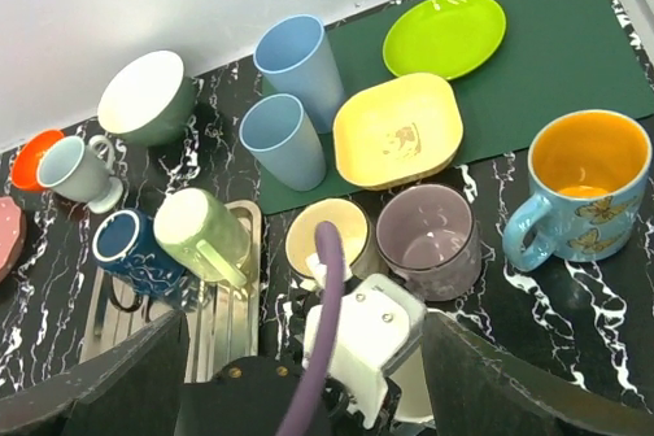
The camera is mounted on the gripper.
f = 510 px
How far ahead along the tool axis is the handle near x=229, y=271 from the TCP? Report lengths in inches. 10.8 inches
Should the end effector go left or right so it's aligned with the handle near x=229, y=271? Left
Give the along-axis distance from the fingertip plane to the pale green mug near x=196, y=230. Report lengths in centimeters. 30.0 centimeters
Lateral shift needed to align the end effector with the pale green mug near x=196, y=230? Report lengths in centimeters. 12.1 centimeters left
